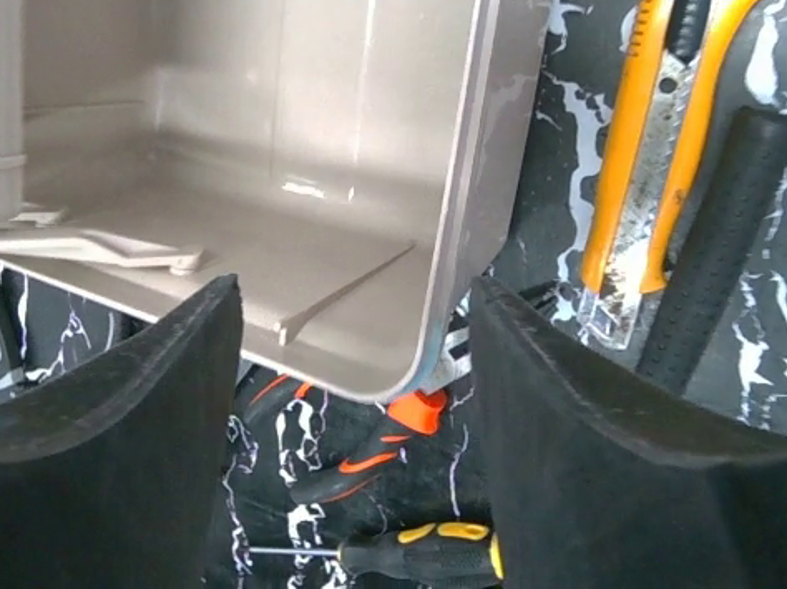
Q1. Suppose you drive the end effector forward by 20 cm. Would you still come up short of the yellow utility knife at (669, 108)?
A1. no

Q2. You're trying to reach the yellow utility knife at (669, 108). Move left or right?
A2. right

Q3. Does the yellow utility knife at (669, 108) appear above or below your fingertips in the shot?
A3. above

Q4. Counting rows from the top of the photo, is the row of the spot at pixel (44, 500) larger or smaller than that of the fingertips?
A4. larger

